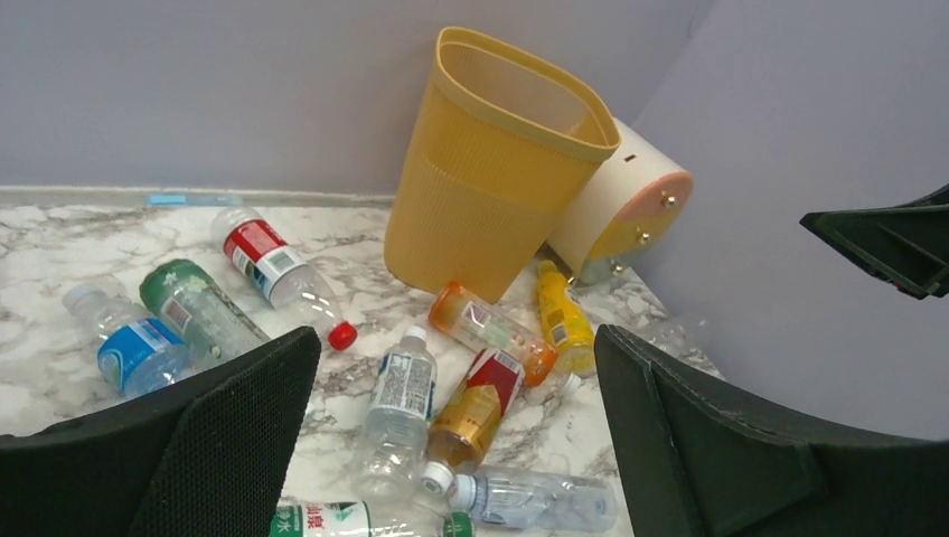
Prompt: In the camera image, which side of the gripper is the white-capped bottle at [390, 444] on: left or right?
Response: Left

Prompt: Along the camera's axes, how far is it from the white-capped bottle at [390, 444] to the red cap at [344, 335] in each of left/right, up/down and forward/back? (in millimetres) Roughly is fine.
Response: Left 66 millimetres, up 95 millimetres, forward 81 millimetres

